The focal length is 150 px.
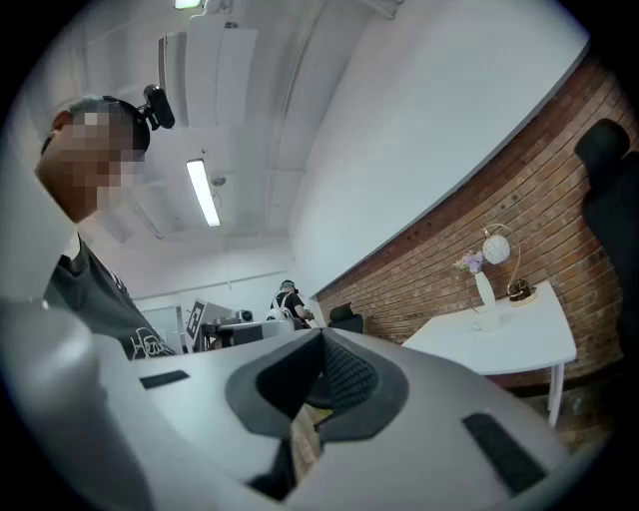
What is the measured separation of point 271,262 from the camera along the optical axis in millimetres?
3168

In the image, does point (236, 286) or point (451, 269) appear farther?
point (236, 286)

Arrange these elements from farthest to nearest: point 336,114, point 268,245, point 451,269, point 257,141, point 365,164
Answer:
point 268,245 → point 257,141 → point 336,114 → point 365,164 → point 451,269

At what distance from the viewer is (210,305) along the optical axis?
0.177 metres

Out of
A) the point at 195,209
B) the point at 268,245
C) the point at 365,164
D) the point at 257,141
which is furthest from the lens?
the point at 268,245

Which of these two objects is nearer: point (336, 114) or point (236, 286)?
point (336, 114)

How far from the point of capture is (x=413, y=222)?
923mm

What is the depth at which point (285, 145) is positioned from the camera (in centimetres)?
175.1

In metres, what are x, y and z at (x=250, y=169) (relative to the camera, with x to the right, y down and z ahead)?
(-1.031, -1.247, 1.910)

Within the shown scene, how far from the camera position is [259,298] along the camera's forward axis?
275.8 centimetres

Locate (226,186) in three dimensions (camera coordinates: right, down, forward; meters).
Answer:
(-1.472, -1.067, 2.003)

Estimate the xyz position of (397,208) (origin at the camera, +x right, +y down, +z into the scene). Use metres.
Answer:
(0.540, -0.328, 0.971)

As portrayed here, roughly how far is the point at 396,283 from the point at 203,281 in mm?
3289

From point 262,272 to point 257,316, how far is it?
0.893m

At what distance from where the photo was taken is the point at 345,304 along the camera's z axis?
157.3 centimetres

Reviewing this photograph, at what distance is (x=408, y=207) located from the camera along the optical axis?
89.4 centimetres

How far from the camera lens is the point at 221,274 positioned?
2.711 m

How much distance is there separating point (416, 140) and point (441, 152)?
0.633ft

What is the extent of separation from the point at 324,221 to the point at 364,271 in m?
0.809

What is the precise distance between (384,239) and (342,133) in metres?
1.156

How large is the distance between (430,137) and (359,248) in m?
1.033

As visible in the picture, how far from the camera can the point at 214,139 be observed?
1.337 m
